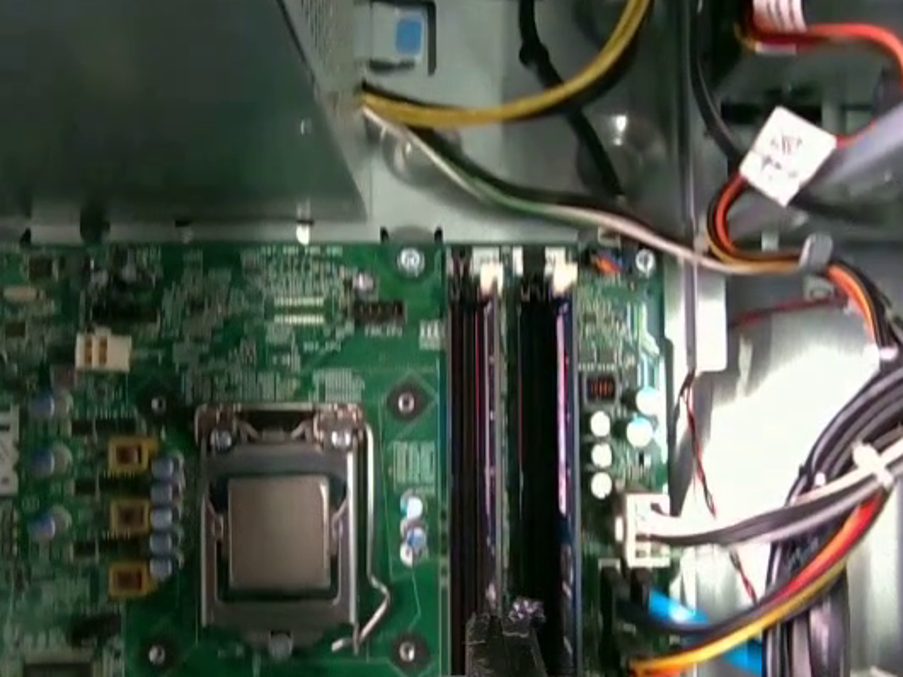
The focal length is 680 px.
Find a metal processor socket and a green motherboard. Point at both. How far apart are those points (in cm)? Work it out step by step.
Metal processor socket: at (276, 532), depth ≈ 19.8 cm
Green motherboard: at (17, 473), depth ≈ 20.3 cm
Difference across the image ≈ 8.2 cm
Depth difference = 20.3 − 19.8 = 0.5 cm
Straight-line distance = √(difference across the image² + depth difference²) = √(8.2² + 0.5²) = 8.2 cm
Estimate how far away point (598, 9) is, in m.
0.22
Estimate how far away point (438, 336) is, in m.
0.21
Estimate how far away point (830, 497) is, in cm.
15.6
